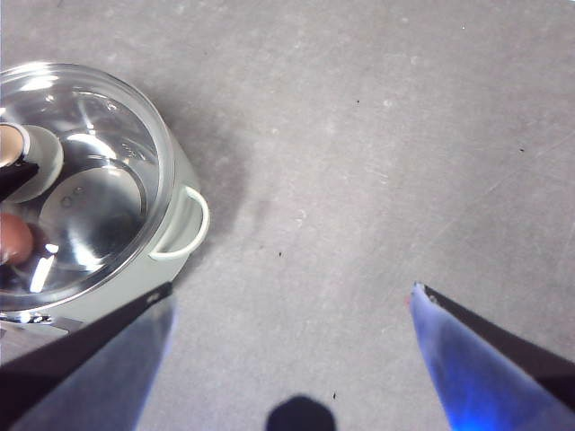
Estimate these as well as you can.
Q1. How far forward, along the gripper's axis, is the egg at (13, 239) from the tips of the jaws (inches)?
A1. Estimated 9.7 in.

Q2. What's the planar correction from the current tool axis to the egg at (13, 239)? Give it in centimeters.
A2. Move 27.3 cm left and 9.4 cm down.

